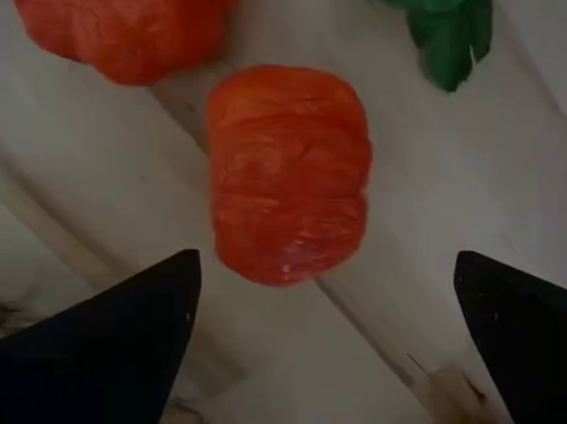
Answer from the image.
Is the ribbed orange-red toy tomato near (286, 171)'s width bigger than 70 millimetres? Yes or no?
No

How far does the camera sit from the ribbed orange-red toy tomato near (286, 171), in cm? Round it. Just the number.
12

